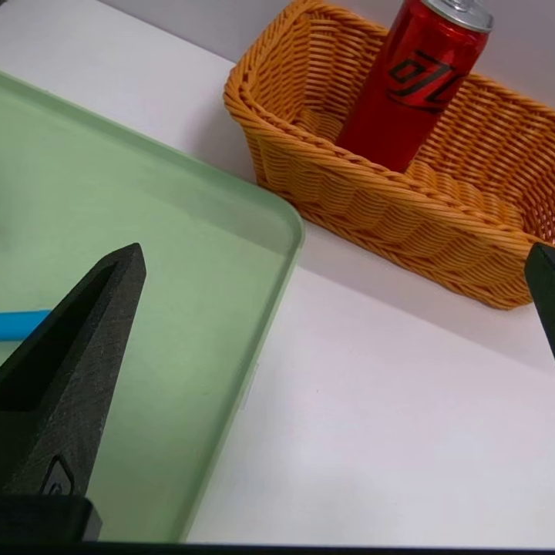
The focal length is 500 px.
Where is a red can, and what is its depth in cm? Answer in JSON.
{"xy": [442, 28], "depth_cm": 27.8}
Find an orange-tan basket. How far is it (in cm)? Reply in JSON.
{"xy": [510, 183], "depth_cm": 45.0}
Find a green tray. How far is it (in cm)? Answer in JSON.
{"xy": [68, 190], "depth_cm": 32.7}
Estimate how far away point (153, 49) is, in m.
0.456
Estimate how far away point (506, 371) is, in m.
0.351
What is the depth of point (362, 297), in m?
0.352
